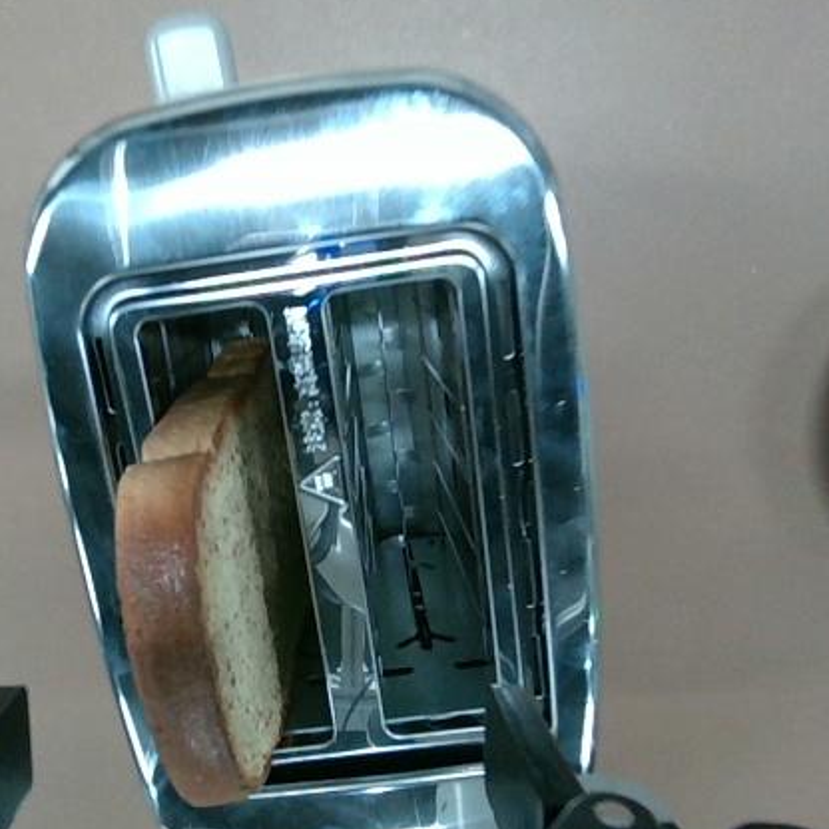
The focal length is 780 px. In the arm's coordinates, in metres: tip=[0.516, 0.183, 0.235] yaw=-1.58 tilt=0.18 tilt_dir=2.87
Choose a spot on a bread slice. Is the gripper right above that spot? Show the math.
Bread slice: at (212, 568)
Where the gripper would land: (295, 498)
Offset right in the image ≈ -0.015 m
Offset up in the image ≈ 0.016 m, ignoring height (the point only appears below the landing spot because of the viewpoint)
Image right, in the arm's axes = (cos(yaw), sin(yaw)) = (cos(-1.58), sin(-1.58)) = (-0.009, -1.000)
Image up, in the arm's axes = (-sin(yaw), cos(yaw)) = (1.000, -0.009)
Move = offset right × image right + offset up × image up = -0.015 × (-0.009, -1.000) + 0.016 × (1.000, -0.009) = (0.016, 0.015) m
New position = tip + move = (0.516, 0.183) + (0.016, 0.015) = (0.532, 0.198) m
Distance to move = √(0.016² + 0.015²) = 0.022 m
Lined up (within 0.02 m)? 0.022 ≥ 0.02, so no
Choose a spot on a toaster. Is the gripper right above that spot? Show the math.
Toaster: at (363, 222)
Where the gripper would land: (295, 498)
Offset right in the image ≈ 0.023 m
Offset up in the image ≈ 0.096 m
Image right, in the arm's axes = (cos(yaw), sin(yaw)) = (cos(-1.58), sin(-1.58)) = (-0.009, -1.000)
Image up, in the arm's axes = (-sin(yaw), cos(yaw)) = (1.000, -0.009)
Move = offset right × image right + offset up × image up = 0.023 × (-0.009, -1.000) + 0.096 × (1.000, -0.009) = (0.096, -0.024) m
New position = tip + move = (0.516, 0.183) + (0.096, -0.024) = (0.612, 0.159) m
Distance to move = √(0.096² + (-0.024)²) = 0.099 m
Lined up (within 0.02 m)? 0.099 ≥ 0.02, so no
